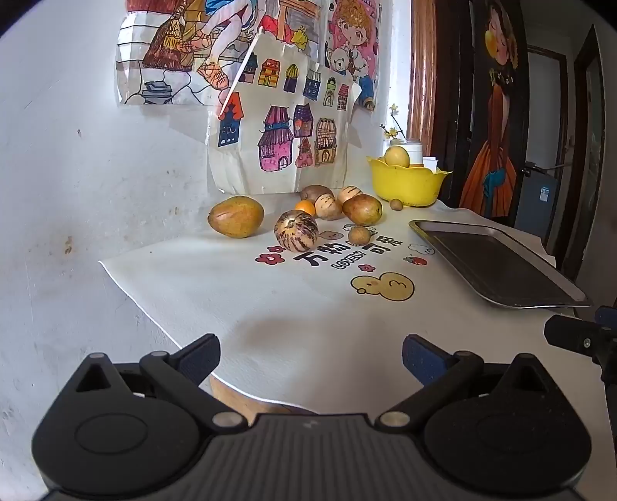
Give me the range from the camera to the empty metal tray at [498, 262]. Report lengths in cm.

35.6

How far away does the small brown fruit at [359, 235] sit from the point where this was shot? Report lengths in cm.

36.6

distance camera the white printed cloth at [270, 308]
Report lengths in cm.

22.2

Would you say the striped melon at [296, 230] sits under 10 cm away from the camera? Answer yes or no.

no

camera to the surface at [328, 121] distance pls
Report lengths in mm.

525

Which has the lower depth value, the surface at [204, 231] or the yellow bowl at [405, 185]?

surface at [204, 231]

